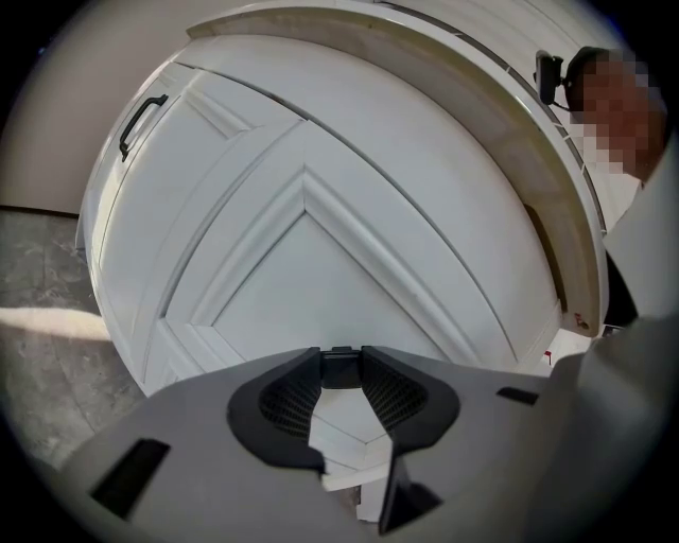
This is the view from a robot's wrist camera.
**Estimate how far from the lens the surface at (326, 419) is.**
around 24.0cm

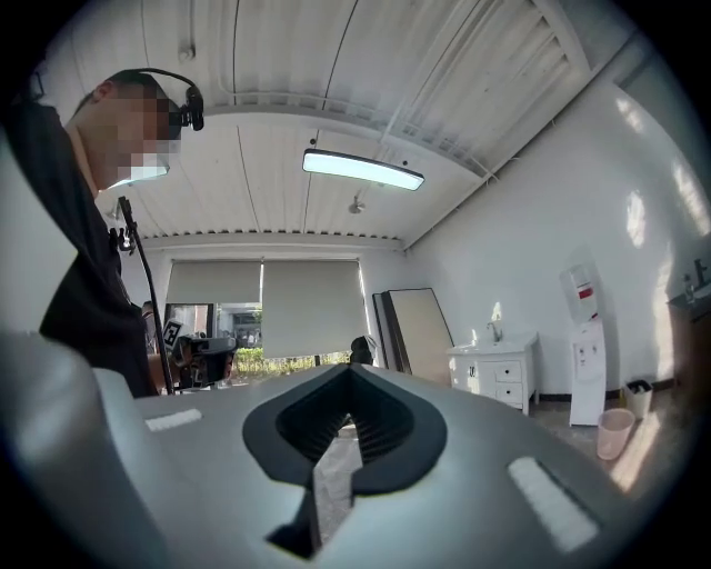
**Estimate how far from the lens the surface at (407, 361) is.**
around 215.3cm

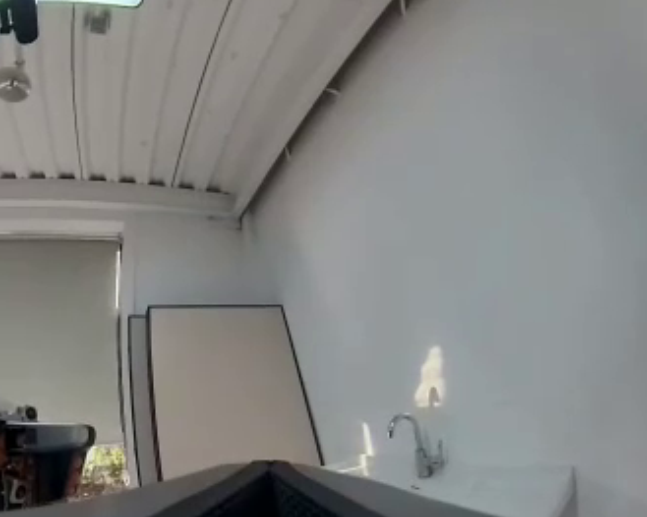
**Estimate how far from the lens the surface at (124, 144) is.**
around 182.4cm

